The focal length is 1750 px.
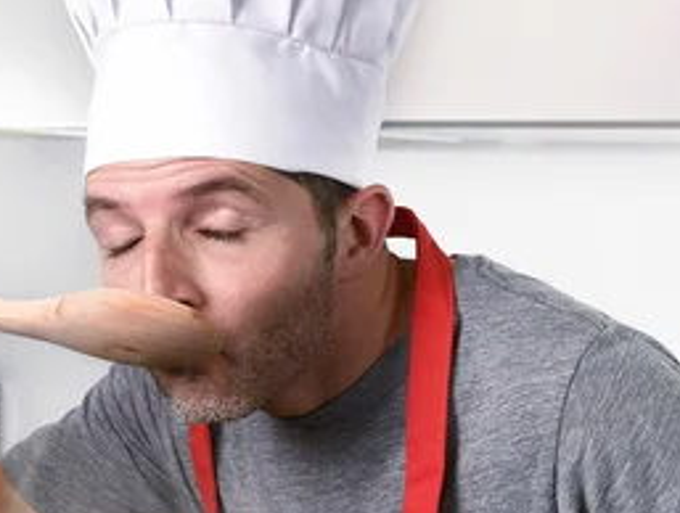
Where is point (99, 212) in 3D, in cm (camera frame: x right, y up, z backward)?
(-14, 3, -103)

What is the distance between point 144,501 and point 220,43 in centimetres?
38

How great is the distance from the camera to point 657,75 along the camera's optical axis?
6.63 ft

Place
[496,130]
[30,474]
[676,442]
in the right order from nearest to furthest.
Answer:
[676,442] < [30,474] < [496,130]

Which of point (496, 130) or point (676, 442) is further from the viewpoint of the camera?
point (496, 130)

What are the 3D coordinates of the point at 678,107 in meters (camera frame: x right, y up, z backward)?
(0.39, 0.17, -2.01)

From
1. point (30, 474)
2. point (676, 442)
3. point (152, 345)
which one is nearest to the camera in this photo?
point (152, 345)

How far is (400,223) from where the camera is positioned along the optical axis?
1.25m

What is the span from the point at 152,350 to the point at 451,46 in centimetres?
141

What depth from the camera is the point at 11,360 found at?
3.05 meters

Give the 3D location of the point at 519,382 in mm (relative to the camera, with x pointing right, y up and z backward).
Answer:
(115, -80, -1113)

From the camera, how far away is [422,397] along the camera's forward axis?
113 cm

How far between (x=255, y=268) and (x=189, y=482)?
31cm

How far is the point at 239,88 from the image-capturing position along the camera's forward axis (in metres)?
1.08

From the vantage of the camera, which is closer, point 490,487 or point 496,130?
point 490,487

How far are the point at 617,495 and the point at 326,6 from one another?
36 cm

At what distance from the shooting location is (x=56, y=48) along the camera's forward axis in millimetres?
2748

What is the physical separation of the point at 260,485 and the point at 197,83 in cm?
29

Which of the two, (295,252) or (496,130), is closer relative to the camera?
(295,252)

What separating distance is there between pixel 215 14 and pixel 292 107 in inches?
3.0

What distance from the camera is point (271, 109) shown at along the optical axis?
1.09 meters

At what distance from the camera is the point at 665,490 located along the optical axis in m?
1.04

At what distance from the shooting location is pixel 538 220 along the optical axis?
2447 millimetres
